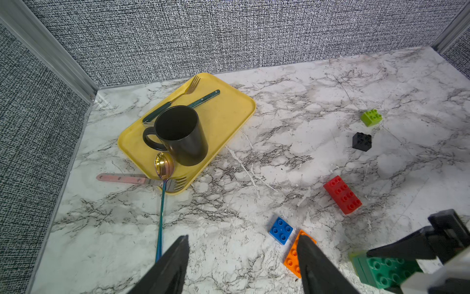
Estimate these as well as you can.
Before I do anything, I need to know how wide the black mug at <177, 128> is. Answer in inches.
4.4in
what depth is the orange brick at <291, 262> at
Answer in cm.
27.2cm
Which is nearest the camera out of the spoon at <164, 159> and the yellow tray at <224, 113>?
the spoon
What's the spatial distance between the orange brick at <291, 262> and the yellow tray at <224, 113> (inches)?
12.9in
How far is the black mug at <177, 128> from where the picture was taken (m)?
0.347m
